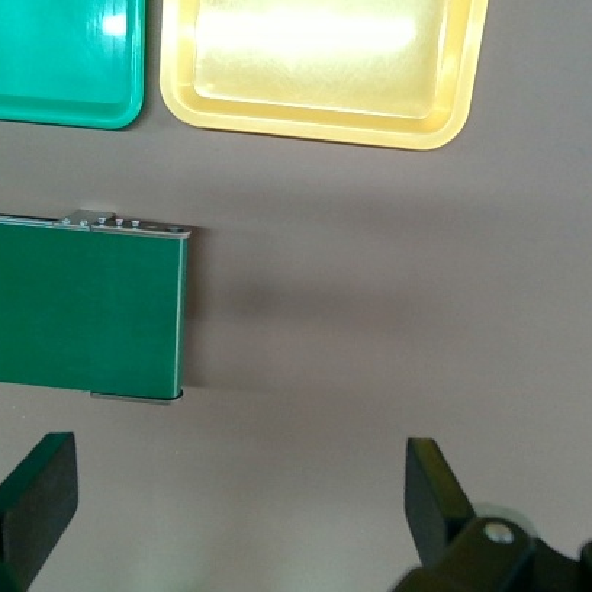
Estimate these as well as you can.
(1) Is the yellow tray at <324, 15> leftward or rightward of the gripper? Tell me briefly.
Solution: Right, judging by the image.
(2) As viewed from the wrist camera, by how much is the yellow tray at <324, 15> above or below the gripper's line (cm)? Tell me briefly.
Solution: Roughly 22.2 cm up.
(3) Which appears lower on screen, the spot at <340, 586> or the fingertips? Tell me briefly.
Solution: In the picture, the spot at <340, 586> appears lower than the fingertips.
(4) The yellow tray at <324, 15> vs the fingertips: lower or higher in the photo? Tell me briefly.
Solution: In the photo, the yellow tray at <324, 15> appears higher than the fingertips.
